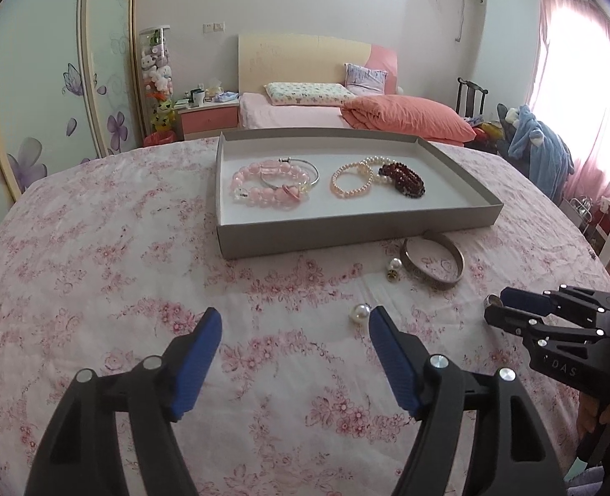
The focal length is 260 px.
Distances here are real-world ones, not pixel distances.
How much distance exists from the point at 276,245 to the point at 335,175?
0.143 m

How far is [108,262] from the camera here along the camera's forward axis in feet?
0.588

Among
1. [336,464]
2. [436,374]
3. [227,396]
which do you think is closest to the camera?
[436,374]

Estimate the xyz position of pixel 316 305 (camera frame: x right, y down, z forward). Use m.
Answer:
(0.008, 0.040, 0.175)

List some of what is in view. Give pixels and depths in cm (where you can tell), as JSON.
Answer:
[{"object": "nightstand", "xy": [208, 118], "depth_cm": 164.0}, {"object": "coral duvet", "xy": [406, 120], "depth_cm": 110.8}, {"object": "dark red bead bracelet", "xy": [403, 178]}, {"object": "pearl bracelet", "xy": [351, 180]}, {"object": "metal cuff bangle", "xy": [433, 264]}, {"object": "grey tray", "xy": [339, 239], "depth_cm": 20.8}]

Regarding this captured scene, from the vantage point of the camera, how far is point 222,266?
0.191 m

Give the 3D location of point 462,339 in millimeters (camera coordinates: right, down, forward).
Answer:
(119, 68, 158)

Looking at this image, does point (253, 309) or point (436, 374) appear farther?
point (253, 309)

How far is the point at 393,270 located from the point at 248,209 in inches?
5.67

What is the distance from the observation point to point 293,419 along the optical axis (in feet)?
0.385

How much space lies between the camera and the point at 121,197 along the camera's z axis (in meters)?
0.249

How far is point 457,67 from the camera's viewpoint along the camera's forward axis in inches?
81.03

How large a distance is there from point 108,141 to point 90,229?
4.930ft

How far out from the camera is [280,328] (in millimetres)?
159

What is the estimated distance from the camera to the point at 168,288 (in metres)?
0.170

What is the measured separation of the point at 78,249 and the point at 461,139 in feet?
5.496

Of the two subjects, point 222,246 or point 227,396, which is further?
point 222,246

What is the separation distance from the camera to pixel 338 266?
0.661 feet
